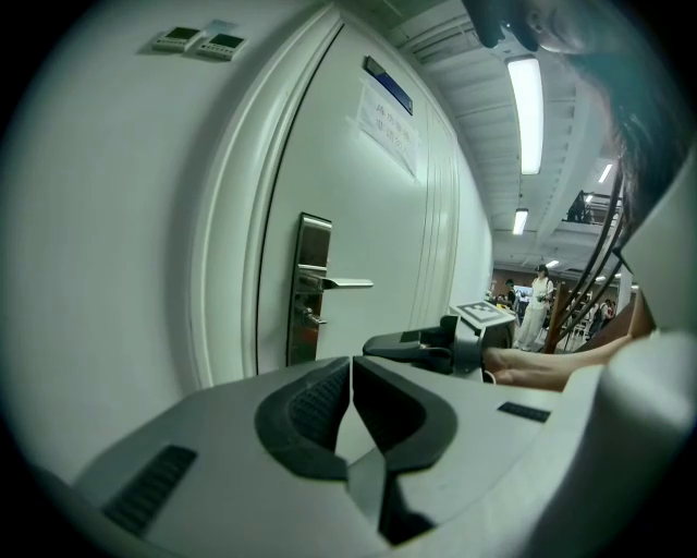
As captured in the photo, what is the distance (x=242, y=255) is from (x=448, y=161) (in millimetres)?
1072

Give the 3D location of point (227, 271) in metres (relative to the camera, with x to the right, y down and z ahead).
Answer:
(-0.182, -0.009, 0.212)

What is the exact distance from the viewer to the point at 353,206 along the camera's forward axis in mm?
364

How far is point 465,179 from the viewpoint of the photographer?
102.3 cm

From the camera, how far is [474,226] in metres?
1.305

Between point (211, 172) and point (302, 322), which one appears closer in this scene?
point (211, 172)

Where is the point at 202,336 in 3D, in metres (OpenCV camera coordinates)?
(-0.216, 0.086, 0.186)

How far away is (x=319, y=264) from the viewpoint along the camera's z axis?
318mm

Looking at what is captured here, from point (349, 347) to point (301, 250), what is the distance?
0.284 m

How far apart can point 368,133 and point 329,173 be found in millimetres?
200

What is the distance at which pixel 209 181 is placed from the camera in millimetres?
164

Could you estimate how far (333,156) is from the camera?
1.012 ft

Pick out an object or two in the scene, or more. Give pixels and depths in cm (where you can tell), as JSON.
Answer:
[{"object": "lock", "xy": [309, 289], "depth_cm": 31.2}, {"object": "paper notice", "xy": [389, 117]}]

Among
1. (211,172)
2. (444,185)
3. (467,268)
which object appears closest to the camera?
(211,172)

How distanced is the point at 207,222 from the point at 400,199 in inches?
19.39

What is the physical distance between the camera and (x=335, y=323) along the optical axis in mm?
380

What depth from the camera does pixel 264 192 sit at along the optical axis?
0.778ft

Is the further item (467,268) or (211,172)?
(467,268)
